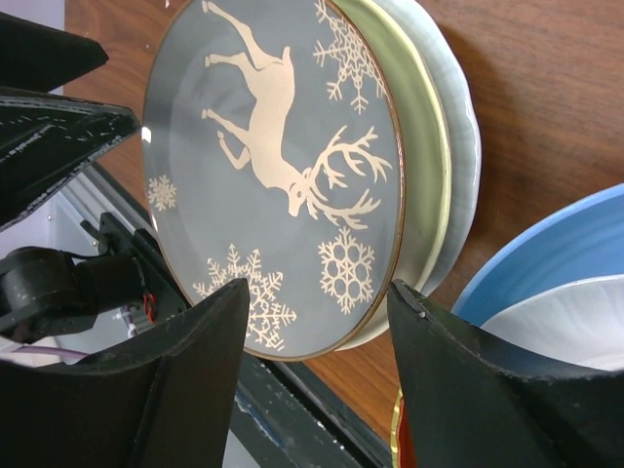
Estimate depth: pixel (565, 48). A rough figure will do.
18 centimetres

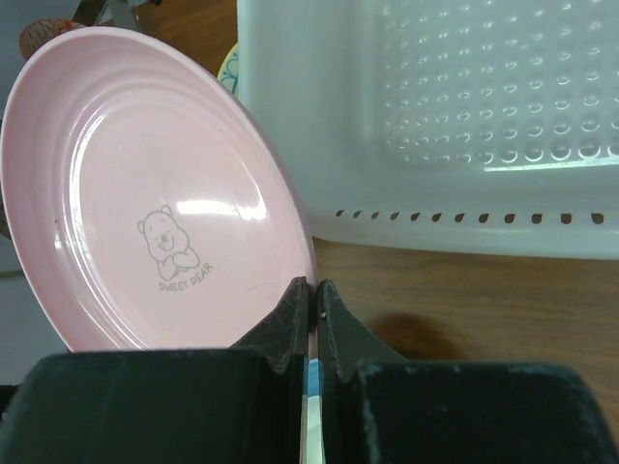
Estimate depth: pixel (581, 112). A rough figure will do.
28 centimetres

